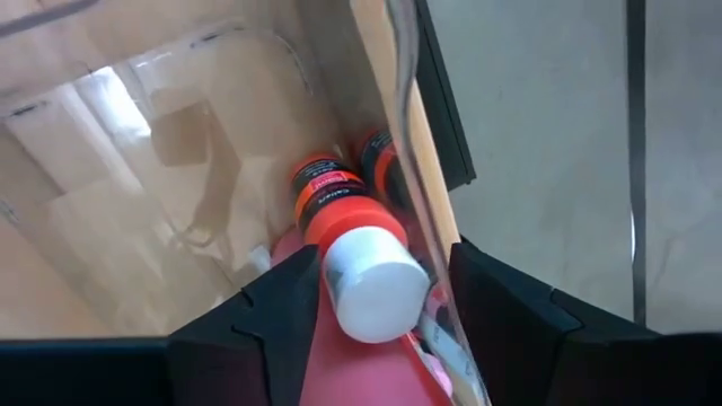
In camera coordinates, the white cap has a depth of 95 millimeters.
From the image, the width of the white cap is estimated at 26 millimeters.
